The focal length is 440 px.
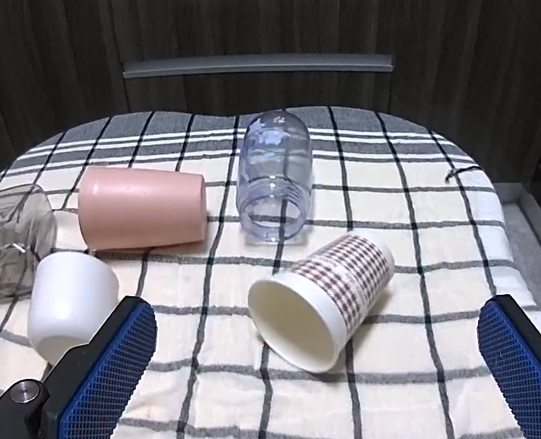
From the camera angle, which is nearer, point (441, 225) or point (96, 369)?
point (96, 369)

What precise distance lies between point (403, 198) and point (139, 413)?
1.009 feet

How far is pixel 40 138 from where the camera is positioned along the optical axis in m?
1.00

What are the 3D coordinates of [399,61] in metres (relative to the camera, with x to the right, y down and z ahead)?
(0.264, -0.328, 0.834)

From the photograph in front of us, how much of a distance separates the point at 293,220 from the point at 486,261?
17.4 cm

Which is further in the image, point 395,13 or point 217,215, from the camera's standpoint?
point 395,13

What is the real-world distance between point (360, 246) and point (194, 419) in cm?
16.3

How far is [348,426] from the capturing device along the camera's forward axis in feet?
0.82

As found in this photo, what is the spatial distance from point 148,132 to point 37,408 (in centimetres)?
50.5

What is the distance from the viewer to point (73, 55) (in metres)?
0.86

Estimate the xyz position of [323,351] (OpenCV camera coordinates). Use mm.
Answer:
(32, 84, 265)

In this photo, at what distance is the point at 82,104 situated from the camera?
3.073 ft

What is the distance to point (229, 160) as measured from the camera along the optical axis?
1.583ft

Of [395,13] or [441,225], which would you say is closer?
[441,225]

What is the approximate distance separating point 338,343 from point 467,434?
0.11m

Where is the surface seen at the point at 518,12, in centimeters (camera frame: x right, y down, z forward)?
(51.1, -42.7, 72.4)

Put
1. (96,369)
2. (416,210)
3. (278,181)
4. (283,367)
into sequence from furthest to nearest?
(416,210), (278,181), (283,367), (96,369)

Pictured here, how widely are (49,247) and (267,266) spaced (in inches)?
8.04

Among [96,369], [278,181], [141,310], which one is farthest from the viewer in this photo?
[278,181]

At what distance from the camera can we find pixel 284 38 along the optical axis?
32.38 inches

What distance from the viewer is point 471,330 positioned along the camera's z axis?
0.29 meters

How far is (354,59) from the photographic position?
0.84 m

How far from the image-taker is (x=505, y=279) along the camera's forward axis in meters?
0.33
